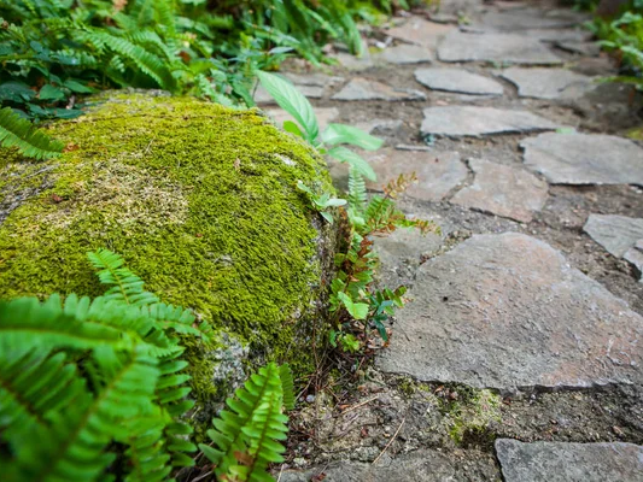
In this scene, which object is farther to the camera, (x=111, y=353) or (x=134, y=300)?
(x=134, y=300)

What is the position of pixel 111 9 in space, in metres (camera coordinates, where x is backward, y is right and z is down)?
(-2.75, -1.29, -1.43)

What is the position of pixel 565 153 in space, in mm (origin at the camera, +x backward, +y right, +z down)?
(-3092, 1657, -595)

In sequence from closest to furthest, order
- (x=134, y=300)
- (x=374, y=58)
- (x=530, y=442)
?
(x=134, y=300) → (x=530, y=442) → (x=374, y=58)

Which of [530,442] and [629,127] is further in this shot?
[629,127]

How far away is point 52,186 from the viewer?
1518mm

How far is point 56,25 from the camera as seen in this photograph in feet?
6.77

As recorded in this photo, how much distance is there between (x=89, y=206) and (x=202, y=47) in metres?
1.79

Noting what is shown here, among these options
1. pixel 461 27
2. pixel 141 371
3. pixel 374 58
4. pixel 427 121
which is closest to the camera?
pixel 141 371

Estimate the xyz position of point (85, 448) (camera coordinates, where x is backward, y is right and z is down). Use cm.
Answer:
(-67, -35, 31)

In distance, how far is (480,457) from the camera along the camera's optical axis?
4.38 ft

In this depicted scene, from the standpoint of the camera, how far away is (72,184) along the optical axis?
1520 millimetres

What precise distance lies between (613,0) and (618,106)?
345 centimetres

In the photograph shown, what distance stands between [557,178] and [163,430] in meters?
2.70

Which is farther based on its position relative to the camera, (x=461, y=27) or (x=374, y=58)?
(x=461, y=27)

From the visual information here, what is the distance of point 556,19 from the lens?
6752 millimetres

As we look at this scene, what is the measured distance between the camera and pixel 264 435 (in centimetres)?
105

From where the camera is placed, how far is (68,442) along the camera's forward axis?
66 cm

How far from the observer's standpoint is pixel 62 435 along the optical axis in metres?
0.66

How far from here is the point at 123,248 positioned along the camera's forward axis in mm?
1328

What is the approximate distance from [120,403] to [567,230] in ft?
7.74

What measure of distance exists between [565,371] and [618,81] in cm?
335

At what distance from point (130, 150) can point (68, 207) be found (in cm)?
37
